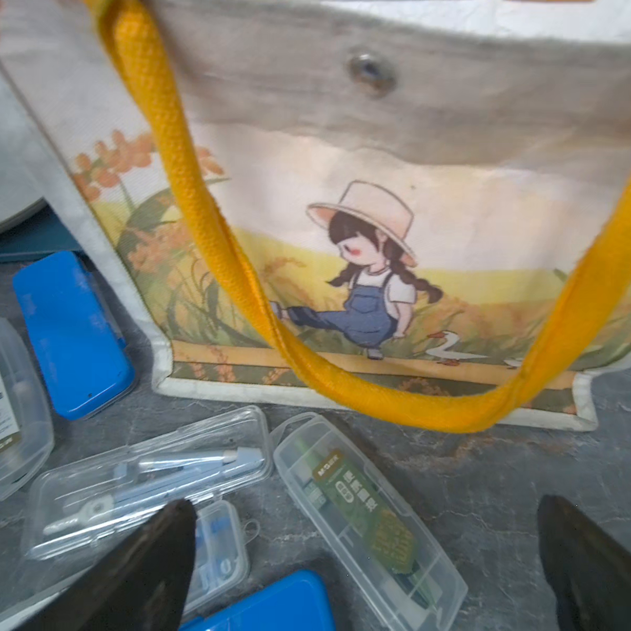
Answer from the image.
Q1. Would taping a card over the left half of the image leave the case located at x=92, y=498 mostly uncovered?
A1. no

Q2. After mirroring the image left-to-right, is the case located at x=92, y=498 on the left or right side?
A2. right

